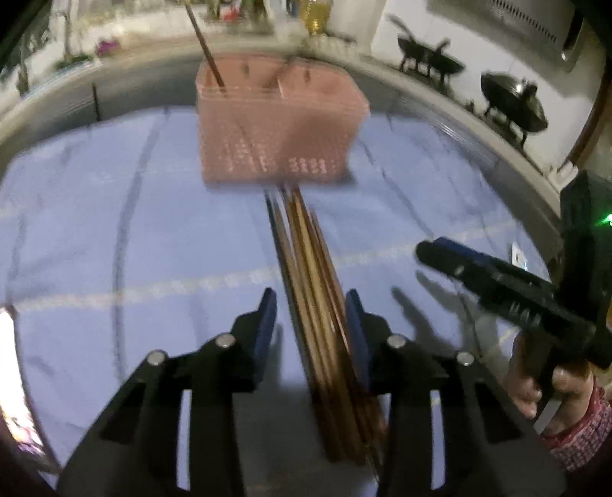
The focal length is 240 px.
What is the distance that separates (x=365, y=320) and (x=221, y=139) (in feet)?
0.598

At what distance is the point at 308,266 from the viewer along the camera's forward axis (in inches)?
7.73

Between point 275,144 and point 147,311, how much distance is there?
0.586 feet

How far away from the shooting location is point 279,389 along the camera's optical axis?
0.137 metres

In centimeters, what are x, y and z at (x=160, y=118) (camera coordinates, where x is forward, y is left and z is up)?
(29.1, 24.5, 20.3)

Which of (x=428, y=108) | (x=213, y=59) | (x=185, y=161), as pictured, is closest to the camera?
(x=213, y=59)

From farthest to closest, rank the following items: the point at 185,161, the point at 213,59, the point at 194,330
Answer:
1. the point at 185,161
2. the point at 213,59
3. the point at 194,330

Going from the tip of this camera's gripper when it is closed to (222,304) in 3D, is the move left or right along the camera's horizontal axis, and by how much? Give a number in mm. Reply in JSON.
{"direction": "left", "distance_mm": 65}

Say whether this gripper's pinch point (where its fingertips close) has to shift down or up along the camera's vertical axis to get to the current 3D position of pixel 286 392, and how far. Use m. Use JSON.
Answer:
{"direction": "down", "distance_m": 0.068}

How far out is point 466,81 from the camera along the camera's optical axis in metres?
0.744

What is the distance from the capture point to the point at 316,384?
0.145 metres

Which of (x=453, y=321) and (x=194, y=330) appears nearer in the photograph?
(x=194, y=330)

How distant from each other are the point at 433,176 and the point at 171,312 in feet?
1.406

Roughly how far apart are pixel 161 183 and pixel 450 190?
437mm

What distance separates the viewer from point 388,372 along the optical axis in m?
0.067

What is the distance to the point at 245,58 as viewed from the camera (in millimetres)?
193

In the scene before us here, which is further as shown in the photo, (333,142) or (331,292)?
(333,142)

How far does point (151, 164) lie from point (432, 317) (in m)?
0.351

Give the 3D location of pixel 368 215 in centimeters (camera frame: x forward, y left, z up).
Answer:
(26.1, -6.7, 3.0)

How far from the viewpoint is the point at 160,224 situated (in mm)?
182

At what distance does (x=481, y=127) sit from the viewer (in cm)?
47.2

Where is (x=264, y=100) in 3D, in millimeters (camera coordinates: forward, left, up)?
(163, 37, 114)

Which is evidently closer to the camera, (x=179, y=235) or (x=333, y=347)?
(x=333, y=347)

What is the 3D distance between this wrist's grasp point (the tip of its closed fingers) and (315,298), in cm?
5.0

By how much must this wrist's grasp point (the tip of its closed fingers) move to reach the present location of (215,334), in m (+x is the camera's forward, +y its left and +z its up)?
(0.016, 0.066, -0.030)

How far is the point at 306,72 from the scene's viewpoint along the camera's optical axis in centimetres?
22.6

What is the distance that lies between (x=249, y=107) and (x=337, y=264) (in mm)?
157
